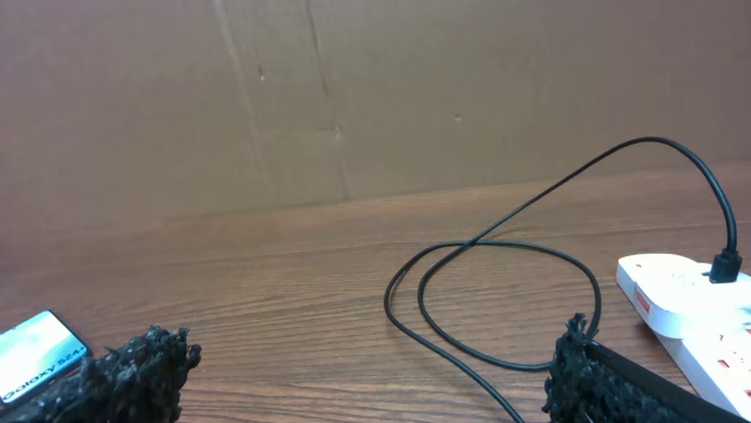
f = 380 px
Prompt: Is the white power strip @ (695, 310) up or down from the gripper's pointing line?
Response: Down.

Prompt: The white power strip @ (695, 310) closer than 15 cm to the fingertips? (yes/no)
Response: No.

